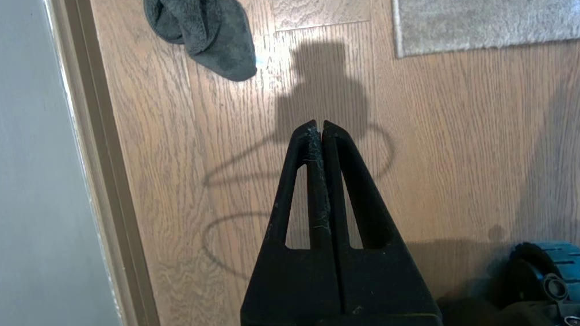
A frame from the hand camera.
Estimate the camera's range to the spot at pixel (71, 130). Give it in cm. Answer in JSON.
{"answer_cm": 45.6}

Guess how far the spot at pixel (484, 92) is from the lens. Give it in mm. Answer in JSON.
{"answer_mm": 514}

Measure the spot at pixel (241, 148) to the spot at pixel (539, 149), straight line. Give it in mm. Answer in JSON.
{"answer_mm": 424}

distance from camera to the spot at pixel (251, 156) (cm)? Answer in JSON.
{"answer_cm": 54.4}

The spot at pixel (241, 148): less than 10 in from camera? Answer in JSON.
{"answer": false}

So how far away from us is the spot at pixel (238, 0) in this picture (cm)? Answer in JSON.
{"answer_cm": 48.9}

